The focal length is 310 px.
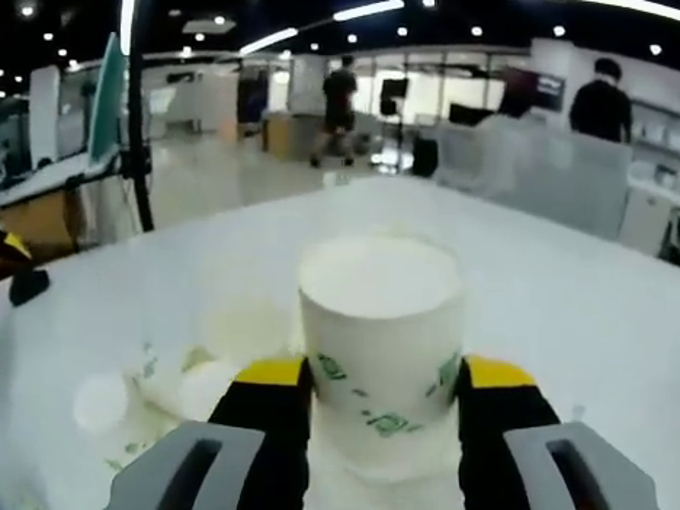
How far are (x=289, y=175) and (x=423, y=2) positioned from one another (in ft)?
9.78

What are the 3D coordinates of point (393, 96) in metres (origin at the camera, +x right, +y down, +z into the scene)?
(0.738, -2.323, 4.055)

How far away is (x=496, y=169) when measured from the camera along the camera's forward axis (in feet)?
2.62

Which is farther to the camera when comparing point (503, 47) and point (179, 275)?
point (503, 47)

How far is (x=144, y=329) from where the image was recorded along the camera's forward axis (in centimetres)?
31.0

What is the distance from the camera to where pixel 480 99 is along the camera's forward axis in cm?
440.5

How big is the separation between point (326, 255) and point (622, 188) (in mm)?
851

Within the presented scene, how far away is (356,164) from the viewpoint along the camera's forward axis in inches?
186.22

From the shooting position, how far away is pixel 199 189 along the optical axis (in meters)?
3.64

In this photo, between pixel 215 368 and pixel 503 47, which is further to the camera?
pixel 503 47

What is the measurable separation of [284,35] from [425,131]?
3181 millimetres

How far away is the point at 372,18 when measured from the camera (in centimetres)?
429.7

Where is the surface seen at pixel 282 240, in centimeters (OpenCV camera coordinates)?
(-10.2, -2.5, 54.1)

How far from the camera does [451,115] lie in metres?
4.37

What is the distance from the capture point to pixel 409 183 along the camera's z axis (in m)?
0.93

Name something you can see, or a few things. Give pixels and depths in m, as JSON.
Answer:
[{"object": "white paper cup", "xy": [381, 334], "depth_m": 0.076}]

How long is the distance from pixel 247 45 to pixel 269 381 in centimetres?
621.9

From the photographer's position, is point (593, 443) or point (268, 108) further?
point (268, 108)
